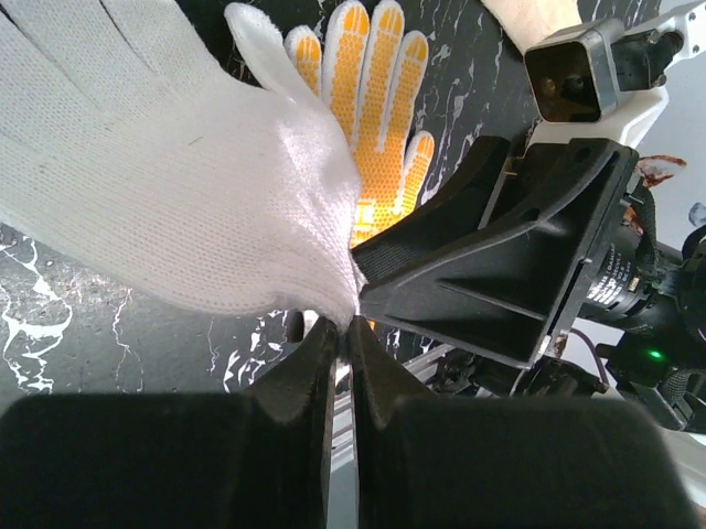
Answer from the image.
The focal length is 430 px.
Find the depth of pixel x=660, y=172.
That's 66 cm.
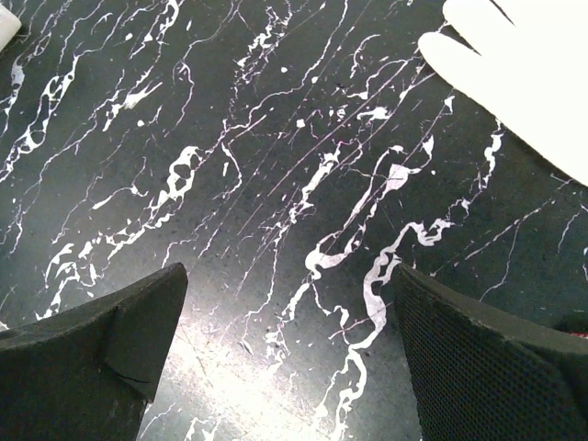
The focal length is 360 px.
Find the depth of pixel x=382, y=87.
That's 25 cm.
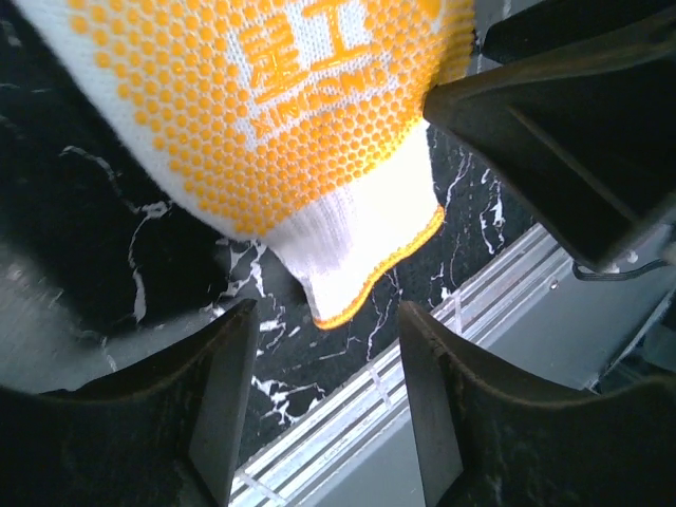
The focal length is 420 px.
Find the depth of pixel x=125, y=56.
That's 9 cm.
